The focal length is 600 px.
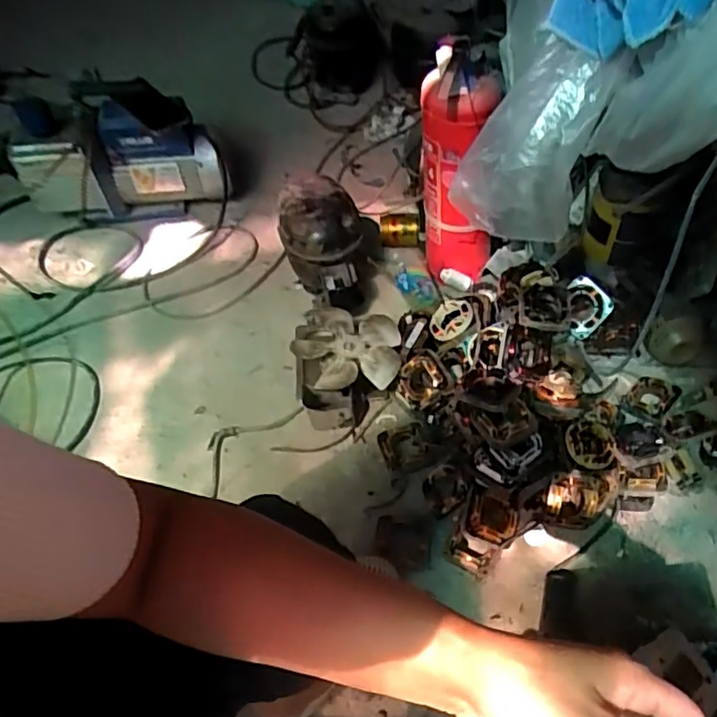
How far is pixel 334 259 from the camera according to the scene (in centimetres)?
111.3

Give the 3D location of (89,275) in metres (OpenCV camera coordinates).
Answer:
(-0.503, -0.147, 1.294)

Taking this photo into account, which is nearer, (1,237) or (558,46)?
(558,46)

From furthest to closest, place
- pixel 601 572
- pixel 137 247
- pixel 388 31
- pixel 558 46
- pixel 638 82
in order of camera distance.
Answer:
pixel 388 31
pixel 137 247
pixel 601 572
pixel 558 46
pixel 638 82

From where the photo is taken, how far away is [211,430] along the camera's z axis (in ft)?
3.438

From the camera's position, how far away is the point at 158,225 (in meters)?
1.359

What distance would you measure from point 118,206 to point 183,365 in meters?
0.401

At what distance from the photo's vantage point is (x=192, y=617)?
339mm

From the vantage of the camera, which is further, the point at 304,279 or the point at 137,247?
the point at 137,247

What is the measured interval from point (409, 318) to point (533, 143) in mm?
566

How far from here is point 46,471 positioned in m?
0.319

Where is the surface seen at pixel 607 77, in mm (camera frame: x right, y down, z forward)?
(227, -250, 559)

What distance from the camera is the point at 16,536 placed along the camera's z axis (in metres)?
0.301

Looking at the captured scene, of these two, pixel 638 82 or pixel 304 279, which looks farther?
pixel 304 279

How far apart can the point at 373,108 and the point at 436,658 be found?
1498 mm

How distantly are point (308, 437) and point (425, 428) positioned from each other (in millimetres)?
197

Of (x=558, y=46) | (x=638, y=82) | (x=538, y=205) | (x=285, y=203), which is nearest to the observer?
(x=638, y=82)

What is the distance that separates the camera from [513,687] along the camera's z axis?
10.06 inches

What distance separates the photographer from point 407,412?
102.1cm

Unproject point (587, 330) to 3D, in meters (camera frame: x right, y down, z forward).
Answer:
(0.389, -0.047, 0.990)

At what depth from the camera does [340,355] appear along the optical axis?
40.63 inches

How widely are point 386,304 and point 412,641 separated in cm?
94.8

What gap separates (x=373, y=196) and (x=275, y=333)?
0.427 meters
